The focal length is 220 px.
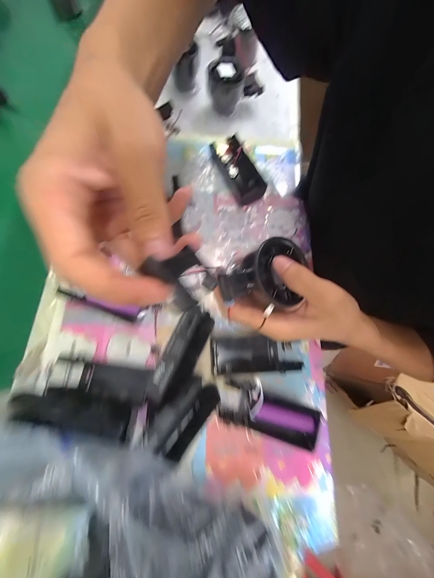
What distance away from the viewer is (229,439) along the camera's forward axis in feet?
0.842

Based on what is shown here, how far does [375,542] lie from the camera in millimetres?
798

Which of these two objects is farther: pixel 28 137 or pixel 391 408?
pixel 391 408

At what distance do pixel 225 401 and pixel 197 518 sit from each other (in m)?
0.098

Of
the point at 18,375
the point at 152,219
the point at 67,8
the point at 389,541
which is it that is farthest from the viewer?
the point at 389,541

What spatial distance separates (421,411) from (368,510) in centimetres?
57.4

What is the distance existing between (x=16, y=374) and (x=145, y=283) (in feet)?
0.961

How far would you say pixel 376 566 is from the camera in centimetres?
76.8

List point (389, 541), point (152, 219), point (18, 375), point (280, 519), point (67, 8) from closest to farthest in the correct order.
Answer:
point (152, 219), point (280, 519), point (18, 375), point (67, 8), point (389, 541)

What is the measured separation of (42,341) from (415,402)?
2.785ft

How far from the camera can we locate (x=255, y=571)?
0.167 meters

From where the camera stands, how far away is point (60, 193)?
0.093 m

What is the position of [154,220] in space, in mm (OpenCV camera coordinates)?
(-31, -34, 108)

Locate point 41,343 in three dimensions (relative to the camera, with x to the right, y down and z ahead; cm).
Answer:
(-22.0, 6.8, 27.5)

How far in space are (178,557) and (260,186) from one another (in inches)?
16.22

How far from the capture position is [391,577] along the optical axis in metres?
0.753

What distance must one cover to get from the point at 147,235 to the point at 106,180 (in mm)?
35

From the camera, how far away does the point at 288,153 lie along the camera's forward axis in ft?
1.181

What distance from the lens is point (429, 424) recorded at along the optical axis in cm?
57.3

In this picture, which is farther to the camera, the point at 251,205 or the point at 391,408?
the point at 391,408

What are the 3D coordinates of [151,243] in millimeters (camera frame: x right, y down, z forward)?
(-32, -22, 108)

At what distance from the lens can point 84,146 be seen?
0.100 metres

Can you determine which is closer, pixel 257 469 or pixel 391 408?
pixel 257 469
